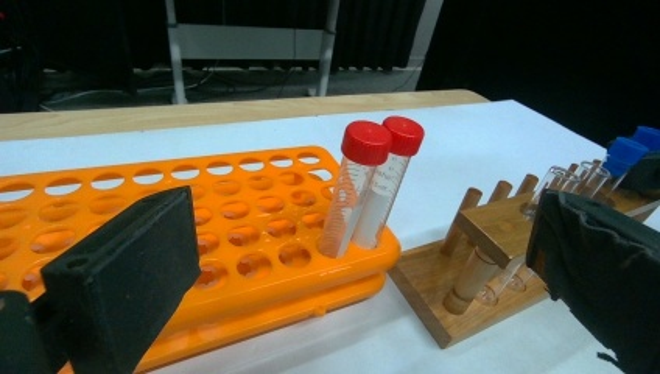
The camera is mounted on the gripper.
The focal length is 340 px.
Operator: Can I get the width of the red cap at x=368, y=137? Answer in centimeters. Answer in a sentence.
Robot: A gripper closing on the red cap at x=368, y=137 needs an opening of about 2.0cm.
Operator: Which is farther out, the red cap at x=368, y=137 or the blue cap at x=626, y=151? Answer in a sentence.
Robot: Comparing the red cap at x=368, y=137 with the blue cap at x=626, y=151, the object at greater depth is the blue cap.
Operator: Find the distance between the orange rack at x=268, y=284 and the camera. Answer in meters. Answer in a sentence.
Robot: Looking through the camera, the orange rack at x=268, y=284 is about 0.167m away.
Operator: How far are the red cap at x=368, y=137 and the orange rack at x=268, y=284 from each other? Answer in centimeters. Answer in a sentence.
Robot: The red cap at x=368, y=137 and the orange rack at x=268, y=284 sit about 8.7cm from each other.
